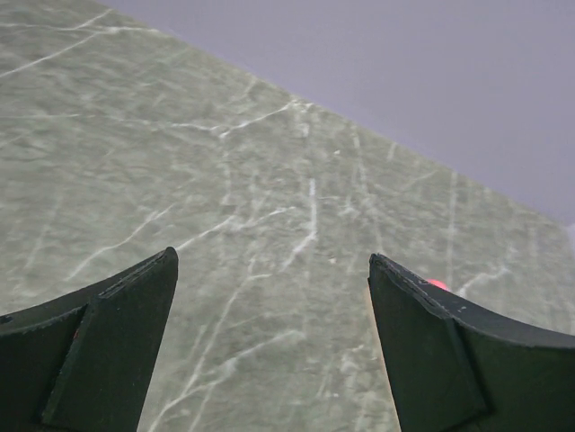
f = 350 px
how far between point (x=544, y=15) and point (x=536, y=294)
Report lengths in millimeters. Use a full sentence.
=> Point (x=544, y=15) and point (x=536, y=294) sit about 446 mm from each other.
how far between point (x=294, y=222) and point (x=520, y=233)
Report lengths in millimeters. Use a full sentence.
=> Point (x=294, y=222) and point (x=520, y=233) sit about 518 mm from each other.
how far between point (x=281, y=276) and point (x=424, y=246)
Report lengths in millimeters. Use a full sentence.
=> Point (x=281, y=276) and point (x=424, y=246) sit about 263 mm from each other.
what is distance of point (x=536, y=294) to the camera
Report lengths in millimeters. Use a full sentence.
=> In camera coordinates, point (x=536, y=294) has a depth of 620 mm.
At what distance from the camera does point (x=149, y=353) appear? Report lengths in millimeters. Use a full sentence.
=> The distance between the lens and point (x=149, y=353) is 121 mm.
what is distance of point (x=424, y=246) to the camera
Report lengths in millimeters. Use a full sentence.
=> The distance from the camera to point (x=424, y=246) is 551 mm.
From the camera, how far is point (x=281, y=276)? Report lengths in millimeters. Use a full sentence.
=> The camera sees point (x=281, y=276) at a depth of 414 mm.
